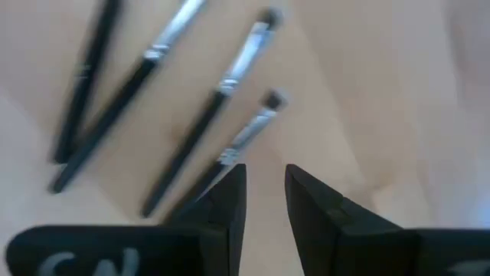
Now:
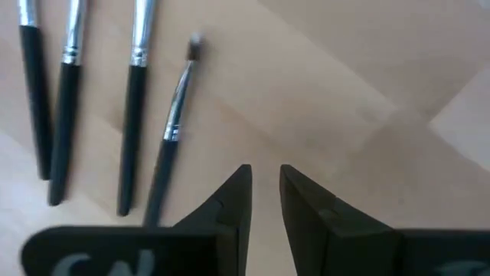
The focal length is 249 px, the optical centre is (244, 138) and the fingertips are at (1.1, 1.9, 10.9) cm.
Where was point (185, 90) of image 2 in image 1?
[260, 129]
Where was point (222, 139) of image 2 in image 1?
[265, 175]
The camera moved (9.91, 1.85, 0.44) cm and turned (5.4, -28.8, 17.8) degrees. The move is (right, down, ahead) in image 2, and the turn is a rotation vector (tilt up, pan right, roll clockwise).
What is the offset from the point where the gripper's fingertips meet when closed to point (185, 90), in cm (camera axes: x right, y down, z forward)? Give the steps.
In image 1: (260, 129)
Lens distortion: small
Without the rotation = (260, 129) rotated by (-5.4, 28.8, -17.8) degrees = (400, 126)
Disparity in x = 400 - 185 = 215 px
Pixels from centre = 400 - 244 = 156 px
Depth = (focal length * move right - pixels from centre * move ahead) / disparity = (249 * 9.91 - 156 * 0.44) / 215 = (2467.59 - 68.64) / 215 = 2398.95 / 215 = 11.2 cm
Right of the camera = (x - centre x) * depth / focal length = (185 - 244) * 11.2 / 249 = -2.7 cm
Down from the camera = (y - centre y) * depth / focal length = (90 - 138) * 11.2 / 249 = -2.2 cm
Offset = (right, down, depth) - fingertips = (-2.7, -2.2, 11.2) - (1.1, 1.9, 10.9) = (-3.8, -4.1, 0.3) cm
Between the fingers? no
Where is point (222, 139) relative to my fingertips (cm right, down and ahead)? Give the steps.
In image 1: (265, 175)
Lens distortion: small
Without the rotation = (265, 175) rotated by (-5.4, 28.8, -17.8) degrees = (428, 177)
Disparity in x = 428 - 222 = 206 px
Pixels from centre = 428 - 244 = 184 px
Depth = (focal length * move right - pixels from centre * move ahead) / disparity = (249 * 9.91 - 184 * 0.44) / 206 = (2467.59 - 80.96) / 206 = 2386.63 / 206 = 11.6 cm
Right of the camera = (x - centre x) * depth / focal length = (222 - 244) * 11.6 / 249 = -1.0 cm
Down from the camera = (y - centre y) * depth / focal length = (139 - 138) * 11.6 / 249 = 0.0 cm
Offset = (right, down, depth) - fingertips = (-1.0, 0.0, 11.6) - (1.1, 1.9, 10.9) = (-2.1, -1.9, 0.7) cm
Between the fingers? maybe
